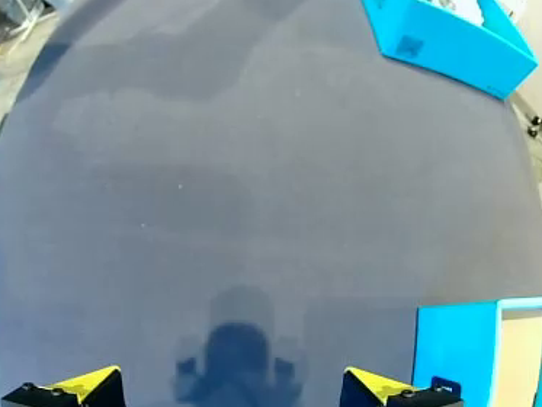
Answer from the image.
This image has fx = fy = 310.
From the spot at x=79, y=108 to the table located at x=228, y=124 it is 236 millimeters.
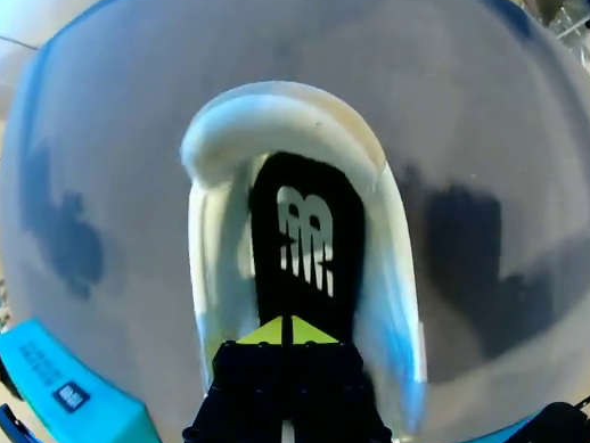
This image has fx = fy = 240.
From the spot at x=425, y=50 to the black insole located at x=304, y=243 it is 188 millimeters.
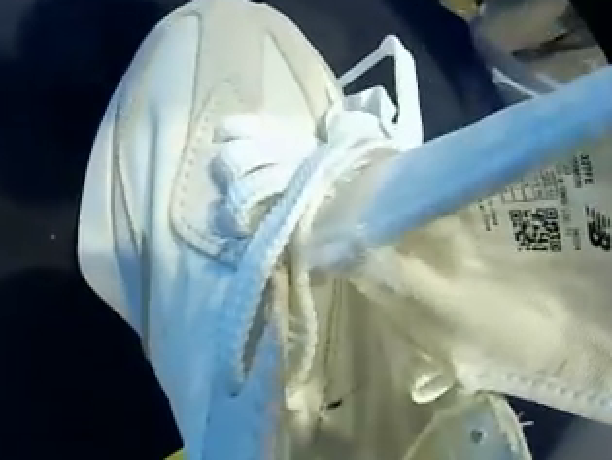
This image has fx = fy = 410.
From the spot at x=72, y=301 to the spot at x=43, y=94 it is 117 millimeters.
